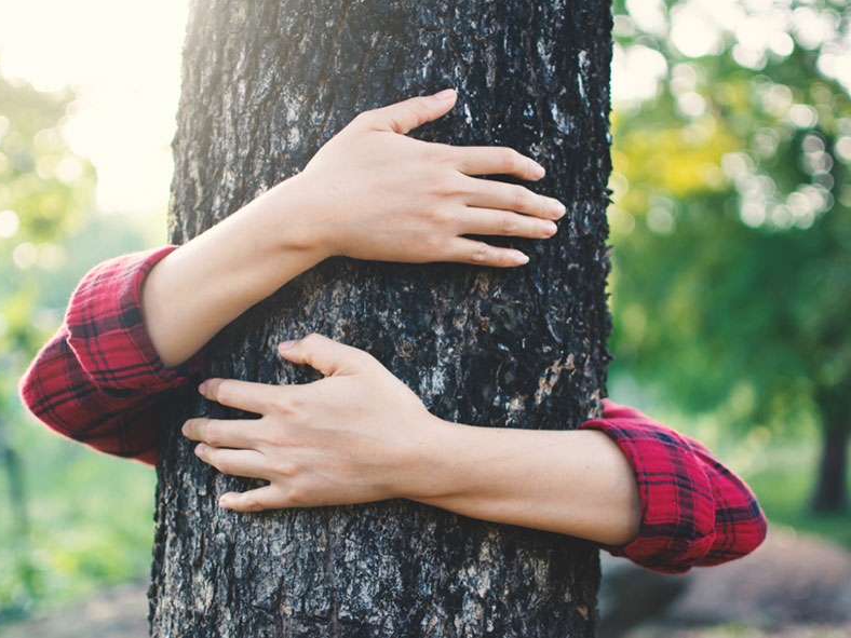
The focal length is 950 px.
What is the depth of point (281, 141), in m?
0.676
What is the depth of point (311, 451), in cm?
61.9
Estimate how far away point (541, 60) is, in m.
0.680
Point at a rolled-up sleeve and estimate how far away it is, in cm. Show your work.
Pixel: (106, 365)
Endpoints: (95, 447), (119, 257)
Size in the image = sqrt((119 - 95)**2 + (447 - 257)**2) = 192 px
Real size ~ 13.5 cm
Depth = focal length * real size / size in the image = 950 * 13.5 / 192 = 66.8 cm
